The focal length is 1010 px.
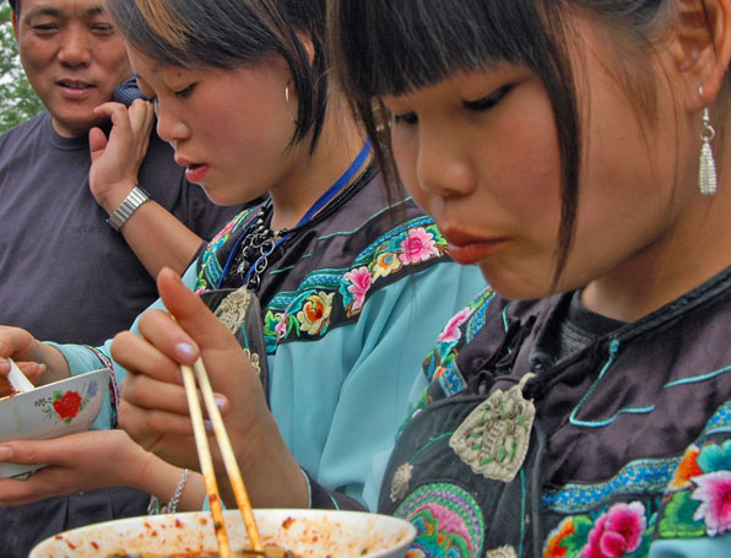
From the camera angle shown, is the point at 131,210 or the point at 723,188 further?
the point at 131,210

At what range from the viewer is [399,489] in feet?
4.79

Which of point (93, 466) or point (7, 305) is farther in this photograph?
point (7, 305)

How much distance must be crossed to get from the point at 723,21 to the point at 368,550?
724 mm

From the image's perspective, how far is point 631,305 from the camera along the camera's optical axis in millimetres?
1317

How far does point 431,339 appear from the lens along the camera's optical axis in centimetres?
175

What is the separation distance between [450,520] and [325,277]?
0.66 meters

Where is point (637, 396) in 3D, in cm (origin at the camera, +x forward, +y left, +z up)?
(120, -32, -14)

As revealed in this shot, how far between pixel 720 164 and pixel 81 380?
1367 mm

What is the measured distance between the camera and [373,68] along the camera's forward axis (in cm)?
121

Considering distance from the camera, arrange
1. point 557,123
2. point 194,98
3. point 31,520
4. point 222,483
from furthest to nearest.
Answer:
1. point 31,520
2. point 194,98
3. point 222,483
4. point 557,123

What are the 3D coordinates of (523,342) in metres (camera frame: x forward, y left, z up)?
(1.46, -0.23, -0.09)

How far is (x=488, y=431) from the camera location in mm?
1348

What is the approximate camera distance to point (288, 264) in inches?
78.7

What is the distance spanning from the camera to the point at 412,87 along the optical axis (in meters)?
1.17

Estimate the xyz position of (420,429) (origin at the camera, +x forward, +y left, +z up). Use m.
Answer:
(1.49, -0.08, -0.22)

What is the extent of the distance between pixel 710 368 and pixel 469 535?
371mm

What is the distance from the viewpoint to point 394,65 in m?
1.17

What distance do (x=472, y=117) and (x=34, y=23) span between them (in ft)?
7.22

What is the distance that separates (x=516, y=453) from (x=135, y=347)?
1.70 feet

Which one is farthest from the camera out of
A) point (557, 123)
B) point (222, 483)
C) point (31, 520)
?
point (31, 520)

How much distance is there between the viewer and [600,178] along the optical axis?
3.66 feet
